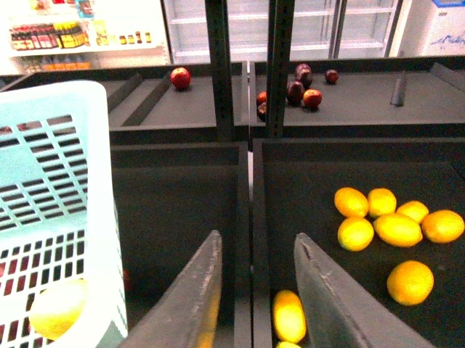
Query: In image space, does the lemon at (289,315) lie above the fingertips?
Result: no
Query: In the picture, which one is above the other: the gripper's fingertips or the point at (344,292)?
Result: the gripper's fingertips
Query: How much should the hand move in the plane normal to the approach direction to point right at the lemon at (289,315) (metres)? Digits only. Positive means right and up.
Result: (0.083, -0.359)
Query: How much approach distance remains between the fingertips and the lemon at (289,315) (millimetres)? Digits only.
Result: 216
